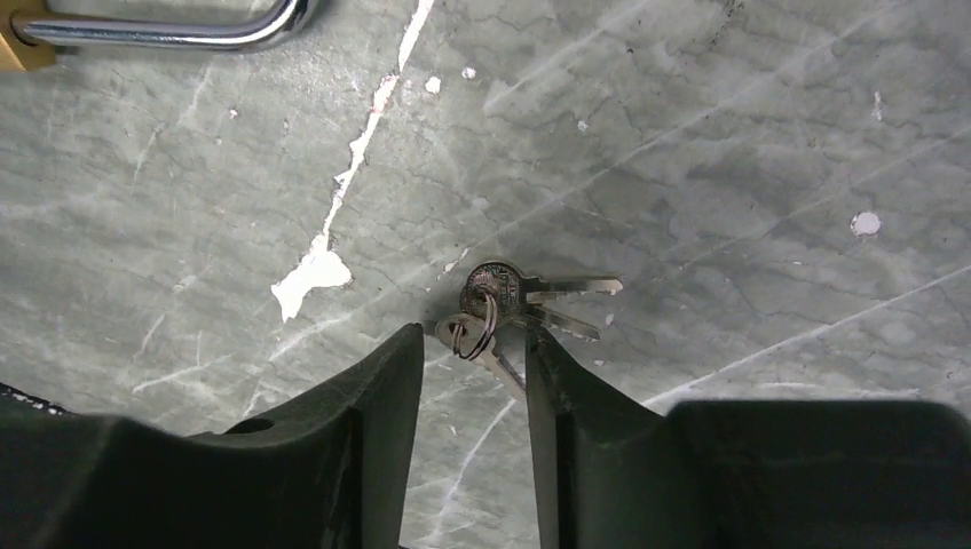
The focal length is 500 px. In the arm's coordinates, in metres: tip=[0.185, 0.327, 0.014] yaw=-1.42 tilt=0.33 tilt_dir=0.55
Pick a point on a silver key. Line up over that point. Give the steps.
Silver key: at (490, 359)
Spot straight below the gripper: (475, 334)
Gap right in the picture ≈ 0.004 m
Gap up in the picture ≈ -0.011 m
Picture right, in the arm's axes = (cos(yaw), sin(yaw)) = (cos(-1.42), sin(-1.42)) = (0.150, -0.989)
Picture up, in the arm's axes = (-sin(yaw), cos(yaw)) = (0.989, 0.150)
Move = gap right · picture right + gap up · picture up = 0.004 · (0.150, -0.989) + (-0.011) · (0.989, 0.150) = (-0.010, -0.006) m
Goal = tip + move = (0.185, 0.327) + (-0.010, -0.006) = (0.175, 0.321) m
Length of the move = √((-0.010)² + (-0.006)²) = 0.012 m
Lined up before moving (within 0.02 m)? 0.012 < 0.02, so yes
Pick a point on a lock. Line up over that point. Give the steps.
Lock: at (25, 56)
Spot straight below the gripper: (475, 334)
Gap right in the picture ≈ -0.098 m
Gap up in the picture ≈ 0.078 m
Picture right, in the arm's axes = (cos(yaw), sin(yaw)) = (cos(-1.42), sin(-1.42)) = (0.150, -0.989)
Picture up, in the arm's axes = (-sin(yaw), cos(yaw)) = (0.989, 0.150)
Move = gap right · picture right + gap up · picture up = -0.098 · (0.150, -0.989) + 0.078 · (0.989, 0.150) = (0.062, 0.109) m
Goal = tip + move = (0.185, 0.327) + (0.062, 0.109) = (0.247, 0.436) m
Length of the move = √(0.062² + 0.109²) = 0.125 m
Lined up before moving (within 0.02 m)? 0.125 ≥ 0.02, so no
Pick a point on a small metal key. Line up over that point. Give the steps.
Small metal key: at (520, 291)
Spot straight below the gripper: (475, 334)
Gap right in the picture ≈ 0.012 m
Gap up in the picture ≈ 0.015 m
Picture right, in the arm's axes = (cos(yaw), sin(yaw)) = (cos(-1.42), sin(-1.42)) = (0.150, -0.989)
Picture up, in the arm's axes = (-sin(yaw), cos(yaw)) = (0.989, 0.150)
Move = gap right · picture right + gap up · picture up = 0.012 · (0.150, -0.989) + 0.015 · (0.989, 0.150) = (0.017, -0.010) m
Goal = tip + move = (0.185, 0.327) + (0.017, -0.010) = (0.202, 0.317) m
Length of the move = √(0.017² + (-0.010)²) = 0.01972 m
Lined up before moving (within 0.02 m)? 0.01972 < 0.02, so yes
